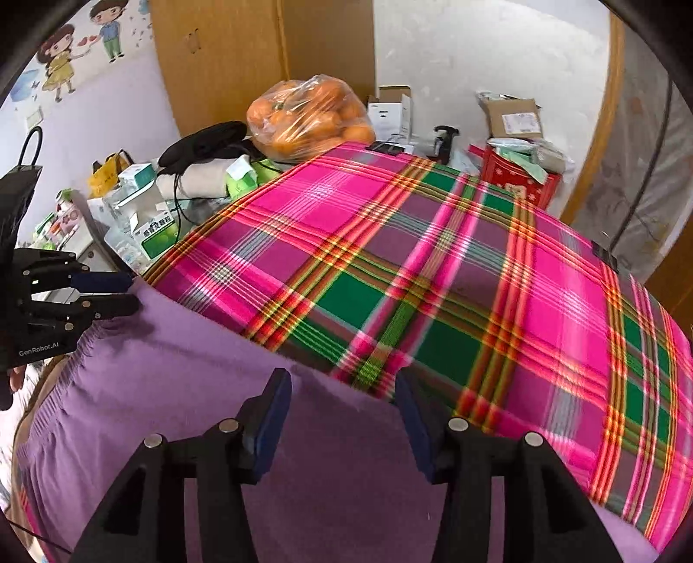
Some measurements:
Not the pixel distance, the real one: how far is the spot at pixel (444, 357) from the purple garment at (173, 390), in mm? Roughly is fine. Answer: Just about 174 mm.
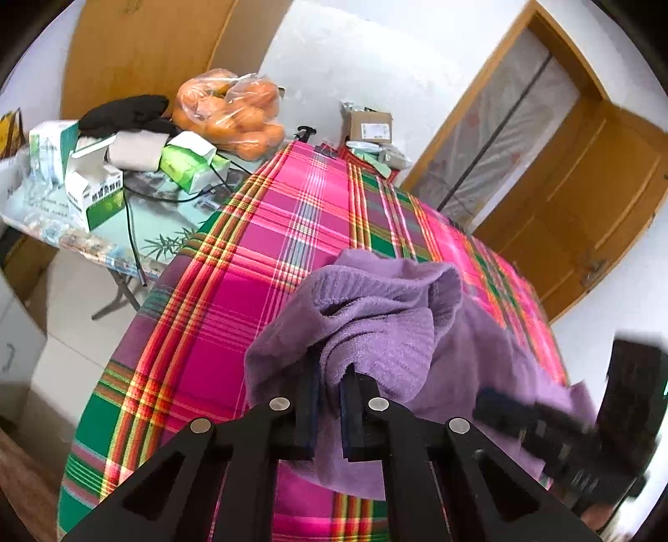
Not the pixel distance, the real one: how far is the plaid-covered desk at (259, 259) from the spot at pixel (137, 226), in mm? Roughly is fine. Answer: Just about 275 mm.
